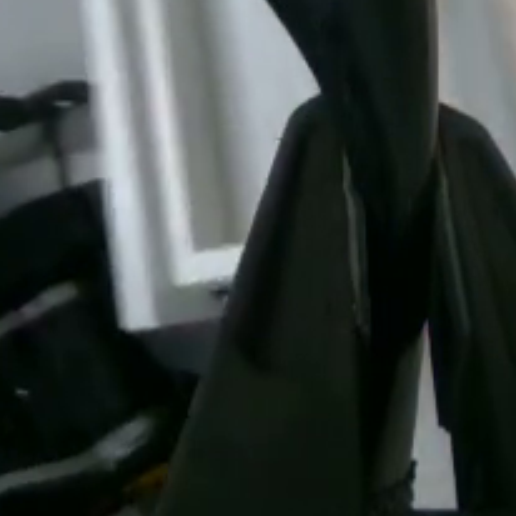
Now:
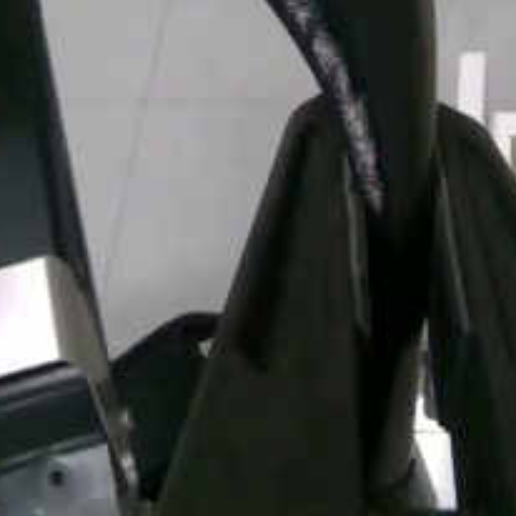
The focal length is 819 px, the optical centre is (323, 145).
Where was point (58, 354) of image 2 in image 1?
out of view
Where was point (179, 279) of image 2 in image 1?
out of view
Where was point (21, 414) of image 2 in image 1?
out of view
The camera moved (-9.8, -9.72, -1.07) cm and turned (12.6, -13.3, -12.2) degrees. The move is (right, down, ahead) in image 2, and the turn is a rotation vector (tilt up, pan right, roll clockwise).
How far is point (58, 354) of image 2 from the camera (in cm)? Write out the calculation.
In image 1: out of view, so can't triangulate
Depth ≈ 31.9 cm
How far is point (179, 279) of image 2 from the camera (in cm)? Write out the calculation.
In image 1: out of view, so can't triangulate
Depth ≈ 118.8 cm
